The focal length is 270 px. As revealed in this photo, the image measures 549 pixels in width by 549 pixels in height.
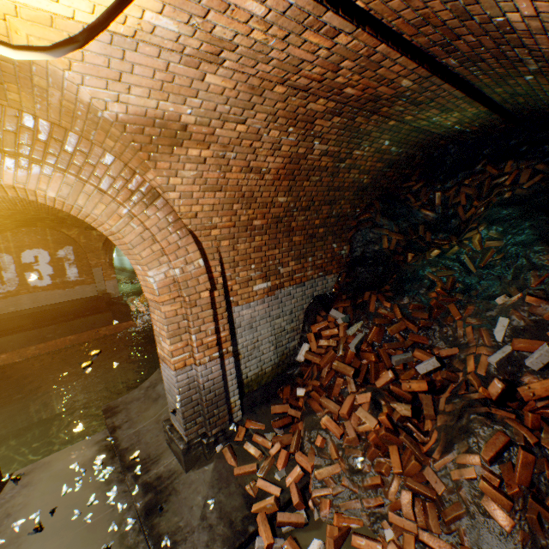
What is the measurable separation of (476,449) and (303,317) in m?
3.29

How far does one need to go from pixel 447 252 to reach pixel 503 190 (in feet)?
4.57

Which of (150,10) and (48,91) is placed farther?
(48,91)

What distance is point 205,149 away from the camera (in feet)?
10.2

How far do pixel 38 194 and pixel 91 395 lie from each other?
1487 cm

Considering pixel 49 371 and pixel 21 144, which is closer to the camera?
pixel 21 144

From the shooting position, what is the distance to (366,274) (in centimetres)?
567

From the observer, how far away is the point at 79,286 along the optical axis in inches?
604

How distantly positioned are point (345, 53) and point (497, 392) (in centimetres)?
379

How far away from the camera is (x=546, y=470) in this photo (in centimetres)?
241

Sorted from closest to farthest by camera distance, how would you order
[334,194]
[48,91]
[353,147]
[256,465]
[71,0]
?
[71,0], [48,91], [256,465], [353,147], [334,194]

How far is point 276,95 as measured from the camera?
281 centimetres

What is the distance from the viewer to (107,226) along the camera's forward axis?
3.20 m

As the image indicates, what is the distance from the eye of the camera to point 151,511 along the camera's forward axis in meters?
3.47

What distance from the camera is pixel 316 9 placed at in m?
1.67

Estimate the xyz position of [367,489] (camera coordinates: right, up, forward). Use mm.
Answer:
(1065, -2459, 3141)

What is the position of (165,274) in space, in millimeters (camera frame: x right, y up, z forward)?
(-1432, 6, 3623)

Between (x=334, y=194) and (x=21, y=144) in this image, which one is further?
(x=334, y=194)

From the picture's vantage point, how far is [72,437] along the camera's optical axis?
12430 mm

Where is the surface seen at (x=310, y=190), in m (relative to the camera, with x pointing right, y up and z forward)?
(0.61, 1.45, 4.71)

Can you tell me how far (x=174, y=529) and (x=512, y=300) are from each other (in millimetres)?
4962

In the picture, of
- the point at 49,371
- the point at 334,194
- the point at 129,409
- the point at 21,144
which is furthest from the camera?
the point at 49,371

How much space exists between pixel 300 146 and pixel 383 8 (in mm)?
1977
